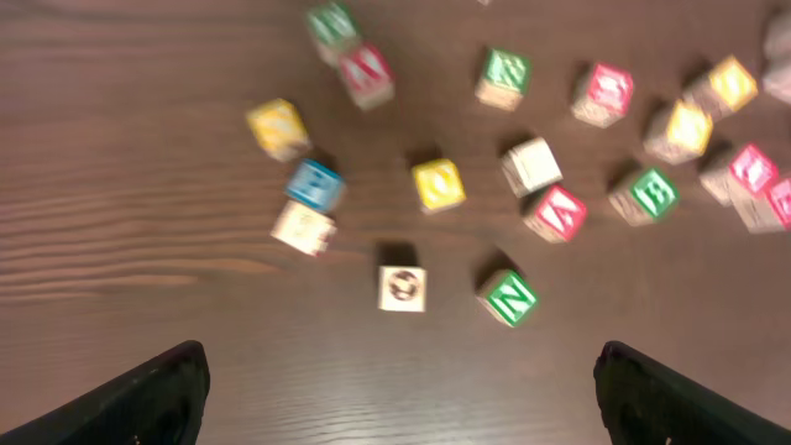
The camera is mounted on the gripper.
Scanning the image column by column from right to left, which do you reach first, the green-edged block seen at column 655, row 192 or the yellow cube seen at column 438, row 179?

The green-edged block

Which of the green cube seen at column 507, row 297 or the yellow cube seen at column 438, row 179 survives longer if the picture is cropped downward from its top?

The green cube

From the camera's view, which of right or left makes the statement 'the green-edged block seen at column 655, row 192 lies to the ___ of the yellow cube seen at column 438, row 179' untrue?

Left

